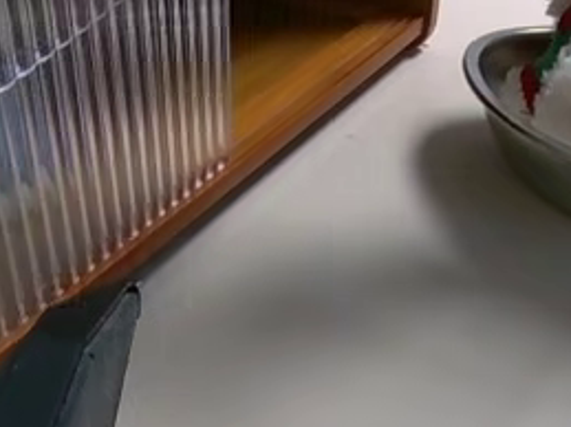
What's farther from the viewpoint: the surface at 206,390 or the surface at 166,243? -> surface at 166,243
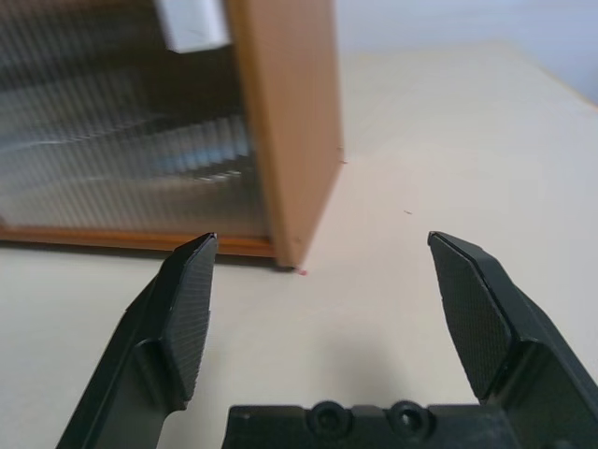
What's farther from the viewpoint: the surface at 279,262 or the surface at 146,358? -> surface at 279,262
